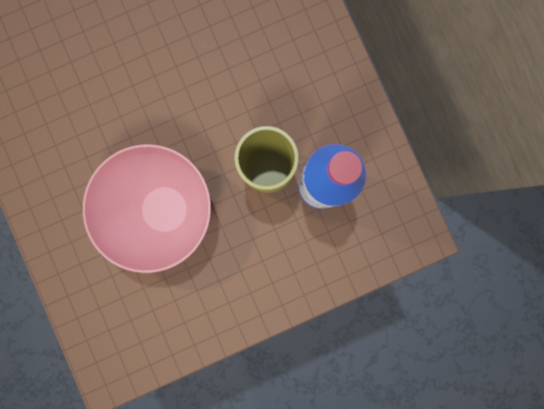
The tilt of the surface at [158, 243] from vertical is 41 deg.
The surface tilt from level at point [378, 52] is 90 deg.
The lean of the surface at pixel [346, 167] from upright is 90 deg.
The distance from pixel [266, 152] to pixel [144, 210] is 194 millimeters.
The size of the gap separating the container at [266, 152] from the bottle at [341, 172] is 9 millimeters.
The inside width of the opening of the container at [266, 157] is 65 millimeters.
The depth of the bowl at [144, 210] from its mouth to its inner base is 66 millimeters.
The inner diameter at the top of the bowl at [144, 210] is 153 millimeters.
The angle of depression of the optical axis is 88 deg.
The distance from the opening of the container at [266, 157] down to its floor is 101 millimeters.
